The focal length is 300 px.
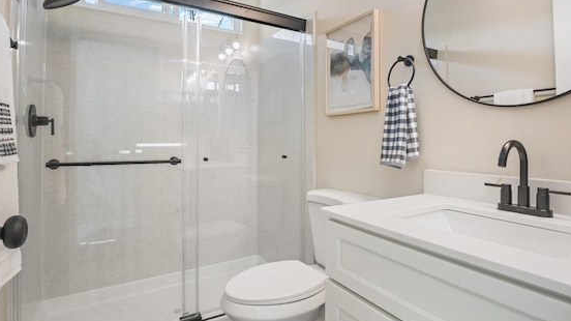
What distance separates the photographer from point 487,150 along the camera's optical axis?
3.55 feet

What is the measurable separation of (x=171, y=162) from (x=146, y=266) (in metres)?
0.81

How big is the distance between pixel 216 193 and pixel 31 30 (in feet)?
4.91

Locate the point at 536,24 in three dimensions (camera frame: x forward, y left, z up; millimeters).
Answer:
(941, -823, 445)

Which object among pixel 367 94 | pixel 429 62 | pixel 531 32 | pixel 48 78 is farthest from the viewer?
pixel 48 78

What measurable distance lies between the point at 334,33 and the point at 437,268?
1.60m

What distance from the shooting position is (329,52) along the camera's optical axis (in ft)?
6.29

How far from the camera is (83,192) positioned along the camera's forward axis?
85.5 inches

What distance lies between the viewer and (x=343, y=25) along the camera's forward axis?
69.4 inches

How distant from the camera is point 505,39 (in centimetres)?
103

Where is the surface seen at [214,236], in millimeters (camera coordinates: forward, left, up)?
(2510, 574, -624)

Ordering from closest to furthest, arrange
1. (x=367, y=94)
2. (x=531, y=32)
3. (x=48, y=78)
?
(x=531, y=32) < (x=367, y=94) < (x=48, y=78)

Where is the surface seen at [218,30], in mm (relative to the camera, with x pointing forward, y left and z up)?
(2333, 505, 995)

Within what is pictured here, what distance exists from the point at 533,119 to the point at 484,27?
1.29ft

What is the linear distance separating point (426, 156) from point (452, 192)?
0.68 ft

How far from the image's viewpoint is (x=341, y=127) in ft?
6.02

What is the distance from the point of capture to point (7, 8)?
4.42 ft

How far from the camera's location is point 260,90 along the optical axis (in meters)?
2.58

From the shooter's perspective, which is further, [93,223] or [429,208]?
[93,223]

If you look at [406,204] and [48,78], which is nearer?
[406,204]

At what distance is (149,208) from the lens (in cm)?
236

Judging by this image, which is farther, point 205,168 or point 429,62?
point 205,168

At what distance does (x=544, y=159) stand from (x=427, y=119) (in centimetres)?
46
